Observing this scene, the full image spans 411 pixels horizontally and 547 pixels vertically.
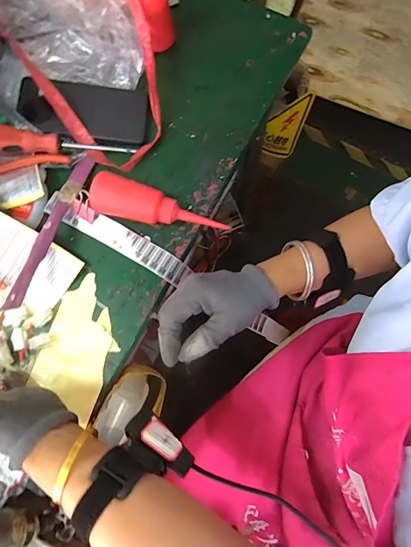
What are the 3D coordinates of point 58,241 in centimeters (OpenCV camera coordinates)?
(-18.6, -4.0, 44.7)

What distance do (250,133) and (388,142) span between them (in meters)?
1.08

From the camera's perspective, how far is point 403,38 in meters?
1.36

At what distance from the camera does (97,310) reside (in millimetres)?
425

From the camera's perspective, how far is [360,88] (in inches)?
49.64

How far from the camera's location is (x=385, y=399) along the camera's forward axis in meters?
0.28

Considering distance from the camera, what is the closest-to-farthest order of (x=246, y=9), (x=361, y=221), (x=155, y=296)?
(x=361, y=221), (x=155, y=296), (x=246, y=9)

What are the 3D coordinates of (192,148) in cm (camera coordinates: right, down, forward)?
(-1.7, -16.6, 47.0)

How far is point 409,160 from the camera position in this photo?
1.30 metres

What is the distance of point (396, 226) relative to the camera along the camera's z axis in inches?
13.21

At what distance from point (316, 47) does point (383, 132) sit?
0.40 meters

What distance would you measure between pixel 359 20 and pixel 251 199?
2.836 feet

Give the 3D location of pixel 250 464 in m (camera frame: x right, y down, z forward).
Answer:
(0.061, 0.256, 0.466)

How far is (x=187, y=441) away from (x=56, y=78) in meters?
0.54

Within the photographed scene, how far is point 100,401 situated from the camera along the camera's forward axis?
40.4cm

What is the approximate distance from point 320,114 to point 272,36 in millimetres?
901

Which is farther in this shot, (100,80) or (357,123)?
(357,123)

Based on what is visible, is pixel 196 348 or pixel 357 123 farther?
pixel 357 123

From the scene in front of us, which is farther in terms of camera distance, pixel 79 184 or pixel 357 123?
pixel 357 123

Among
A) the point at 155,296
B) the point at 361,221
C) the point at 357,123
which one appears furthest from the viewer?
the point at 357,123

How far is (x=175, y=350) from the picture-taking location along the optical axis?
0.33 metres

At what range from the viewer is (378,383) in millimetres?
292

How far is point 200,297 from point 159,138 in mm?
250
